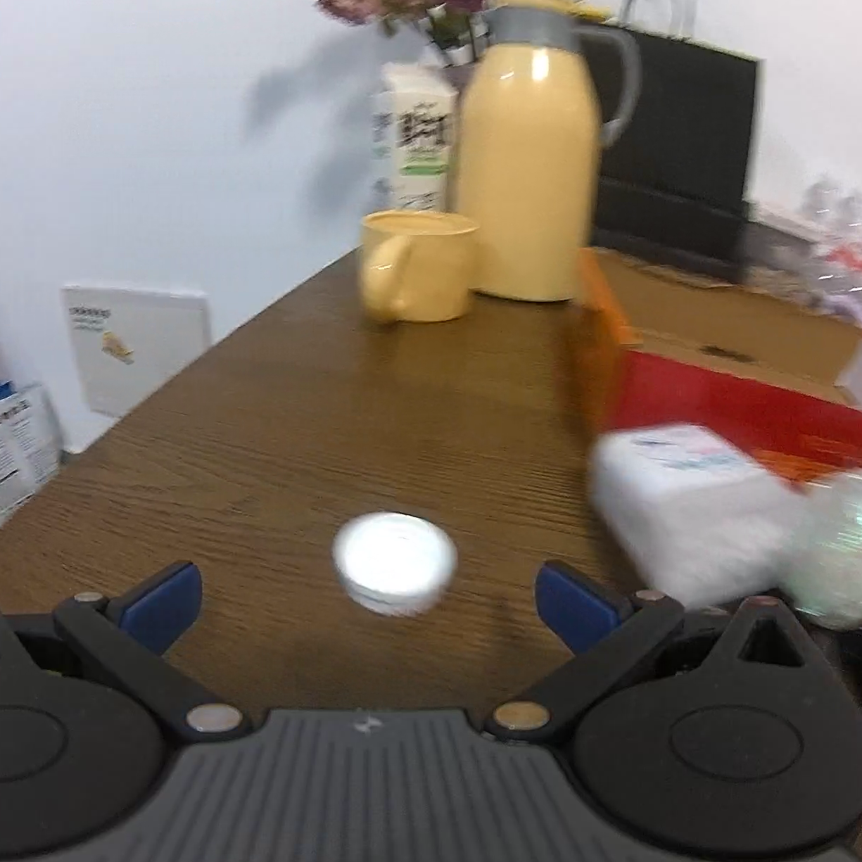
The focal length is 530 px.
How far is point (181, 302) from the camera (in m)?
0.93
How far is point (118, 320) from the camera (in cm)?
100.2
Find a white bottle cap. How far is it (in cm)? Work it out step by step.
Location: (394, 561)
Endpoints: (333, 549), (450, 578)
Size in the image = √((450 − 333)² + (578 − 549)²) = 121 px
True size ≈ 4.5 cm
Depth = focal length × true size / size in the image = 530 × 4.5 / 121 = 19.7 cm
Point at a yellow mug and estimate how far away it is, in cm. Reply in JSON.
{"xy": [417, 256], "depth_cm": 38.3}
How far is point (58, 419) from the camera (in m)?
1.26
